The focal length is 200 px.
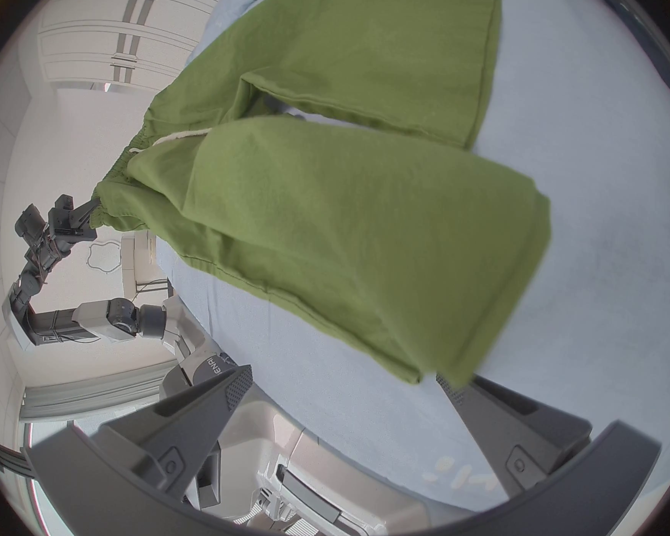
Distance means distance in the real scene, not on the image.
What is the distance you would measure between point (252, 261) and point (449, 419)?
19.4 cm

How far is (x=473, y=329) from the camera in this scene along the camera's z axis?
0.069 m

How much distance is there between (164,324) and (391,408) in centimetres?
53.7

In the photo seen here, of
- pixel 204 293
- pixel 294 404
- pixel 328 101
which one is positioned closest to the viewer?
pixel 328 101

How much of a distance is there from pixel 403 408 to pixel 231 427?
0.651 feet

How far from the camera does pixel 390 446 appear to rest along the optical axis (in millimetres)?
102

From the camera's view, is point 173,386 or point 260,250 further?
point 173,386

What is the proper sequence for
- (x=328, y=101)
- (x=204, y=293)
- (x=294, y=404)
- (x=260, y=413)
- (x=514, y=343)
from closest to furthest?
(x=514, y=343), (x=328, y=101), (x=294, y=404), (x=260, y=413), (x=204, y=293)

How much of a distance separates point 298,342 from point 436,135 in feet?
0.534

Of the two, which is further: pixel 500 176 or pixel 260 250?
pixel 260 250

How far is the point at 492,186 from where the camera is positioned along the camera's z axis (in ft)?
0.224

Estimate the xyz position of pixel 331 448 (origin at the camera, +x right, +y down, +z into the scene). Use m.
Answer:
(-0.004, 0.161, 0.137)

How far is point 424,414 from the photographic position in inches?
3.53

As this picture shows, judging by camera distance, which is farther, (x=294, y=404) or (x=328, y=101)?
(x=294, y=404)

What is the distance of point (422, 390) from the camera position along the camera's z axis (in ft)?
0.300

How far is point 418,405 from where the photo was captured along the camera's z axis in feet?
0.302

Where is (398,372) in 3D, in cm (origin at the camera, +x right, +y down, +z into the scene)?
(3.4, 5.6, 9.6)

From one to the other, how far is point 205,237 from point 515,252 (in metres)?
0.270

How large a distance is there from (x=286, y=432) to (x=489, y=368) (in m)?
0.200

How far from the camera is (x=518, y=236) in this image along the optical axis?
0.215 feet

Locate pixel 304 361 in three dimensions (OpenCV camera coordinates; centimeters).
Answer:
(-2.5, 7.4, 14.6)

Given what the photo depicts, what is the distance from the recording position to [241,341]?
0.211 m

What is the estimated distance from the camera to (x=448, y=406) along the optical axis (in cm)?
8.3
